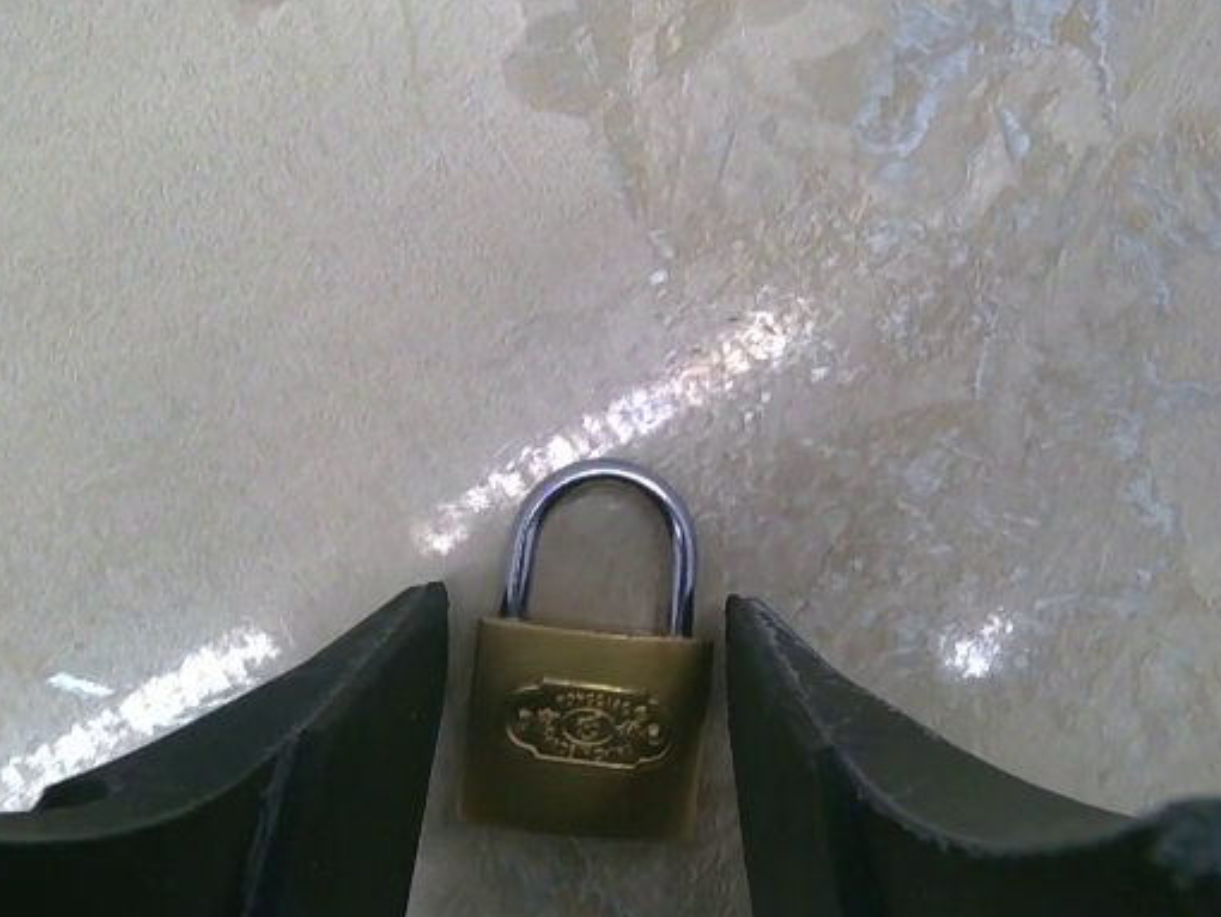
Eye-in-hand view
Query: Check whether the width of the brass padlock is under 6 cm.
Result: Yes.
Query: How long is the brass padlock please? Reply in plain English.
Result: My estimate is 6.0 cm.
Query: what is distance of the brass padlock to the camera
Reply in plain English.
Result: Estimated at 14.6 cm.
